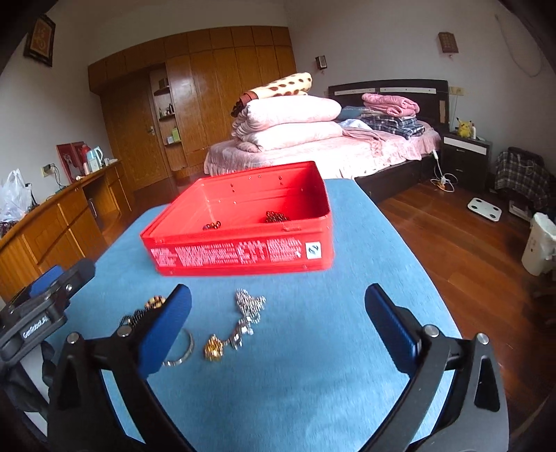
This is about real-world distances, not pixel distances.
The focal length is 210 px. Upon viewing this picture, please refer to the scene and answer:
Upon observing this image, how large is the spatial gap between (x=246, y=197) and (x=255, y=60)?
373.9cm

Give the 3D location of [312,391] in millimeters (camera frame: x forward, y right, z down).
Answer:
(123, 25, 121)

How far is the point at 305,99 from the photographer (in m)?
1.154

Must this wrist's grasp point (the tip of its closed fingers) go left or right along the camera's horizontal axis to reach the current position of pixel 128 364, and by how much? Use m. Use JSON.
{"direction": "left", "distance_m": 0.049}

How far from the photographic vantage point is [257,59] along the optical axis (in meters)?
2.855

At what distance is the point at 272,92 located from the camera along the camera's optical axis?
107.0 centimetres

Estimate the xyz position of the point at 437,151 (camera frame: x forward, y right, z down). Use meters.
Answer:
(1.534, 1.525, -0.732)

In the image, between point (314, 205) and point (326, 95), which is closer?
point (314, 205)

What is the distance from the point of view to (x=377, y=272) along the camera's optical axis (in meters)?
0.218

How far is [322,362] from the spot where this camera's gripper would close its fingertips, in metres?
0.080

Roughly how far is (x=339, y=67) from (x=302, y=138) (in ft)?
7.667

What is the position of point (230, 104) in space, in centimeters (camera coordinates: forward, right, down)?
(304.2, -79.6, -203.6)

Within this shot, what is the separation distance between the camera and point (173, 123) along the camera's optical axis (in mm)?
2916

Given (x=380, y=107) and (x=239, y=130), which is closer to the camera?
(x=239, y=130)

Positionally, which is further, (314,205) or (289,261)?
(314,205)

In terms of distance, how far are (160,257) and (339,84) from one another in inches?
133.47

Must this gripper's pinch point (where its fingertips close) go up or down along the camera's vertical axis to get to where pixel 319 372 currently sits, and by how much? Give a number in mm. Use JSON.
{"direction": "down", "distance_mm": 76}

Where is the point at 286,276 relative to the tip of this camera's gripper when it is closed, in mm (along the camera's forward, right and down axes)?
(110, 8, 19)

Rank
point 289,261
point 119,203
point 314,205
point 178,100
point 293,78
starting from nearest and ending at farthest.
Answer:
point 289,261 < point 314,205 < point 293,78 < point 119,203 < point 178,100

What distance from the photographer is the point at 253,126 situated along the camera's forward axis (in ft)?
3.683

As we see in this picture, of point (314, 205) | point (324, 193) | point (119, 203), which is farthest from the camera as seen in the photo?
point (119, 203)

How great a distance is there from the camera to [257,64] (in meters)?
2.902

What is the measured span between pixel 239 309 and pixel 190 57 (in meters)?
3.789

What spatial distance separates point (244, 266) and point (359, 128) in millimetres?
1465

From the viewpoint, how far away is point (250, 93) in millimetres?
1043

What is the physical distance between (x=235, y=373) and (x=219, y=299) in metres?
0.092

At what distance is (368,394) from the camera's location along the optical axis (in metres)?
0.110
